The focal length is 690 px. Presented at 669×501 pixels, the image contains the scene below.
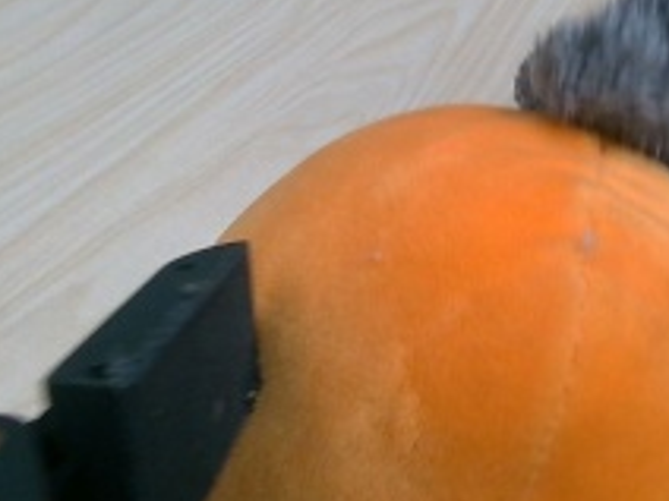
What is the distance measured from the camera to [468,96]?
0.28 metres

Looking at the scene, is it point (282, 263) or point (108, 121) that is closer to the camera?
point (282, 263)

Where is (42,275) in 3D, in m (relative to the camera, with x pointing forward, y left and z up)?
(0.226, 0.088, -0.008)

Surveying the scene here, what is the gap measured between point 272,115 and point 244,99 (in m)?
0.02

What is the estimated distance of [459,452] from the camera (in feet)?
0.27

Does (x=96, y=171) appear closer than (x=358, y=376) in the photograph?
No

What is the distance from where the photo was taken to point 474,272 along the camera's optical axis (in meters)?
0.09

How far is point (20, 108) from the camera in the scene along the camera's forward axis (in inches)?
10.98

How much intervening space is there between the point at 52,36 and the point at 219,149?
0.11m

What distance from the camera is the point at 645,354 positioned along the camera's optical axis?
3.61 inches

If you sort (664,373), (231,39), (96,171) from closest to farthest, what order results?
(664,373) < (96,171) < (231,39)

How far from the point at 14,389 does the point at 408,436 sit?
150mm

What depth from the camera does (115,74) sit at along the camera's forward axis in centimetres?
29.4

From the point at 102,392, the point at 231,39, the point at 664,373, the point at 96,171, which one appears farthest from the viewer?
the point at 231,39

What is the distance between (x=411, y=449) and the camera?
8.4cm

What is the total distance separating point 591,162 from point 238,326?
0.224 feet

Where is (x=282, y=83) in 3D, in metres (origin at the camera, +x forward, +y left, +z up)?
(0.289, 0.020, 0.069)

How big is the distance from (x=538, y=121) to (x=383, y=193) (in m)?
0.04

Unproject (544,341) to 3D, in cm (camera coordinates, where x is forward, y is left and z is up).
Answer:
(8.4, -2.7, -1.2)

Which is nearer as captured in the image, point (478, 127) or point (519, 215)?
point (519, 215)

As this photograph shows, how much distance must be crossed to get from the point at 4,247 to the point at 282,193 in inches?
5.87

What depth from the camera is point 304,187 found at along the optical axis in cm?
11.2

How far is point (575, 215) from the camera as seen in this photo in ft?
0.35
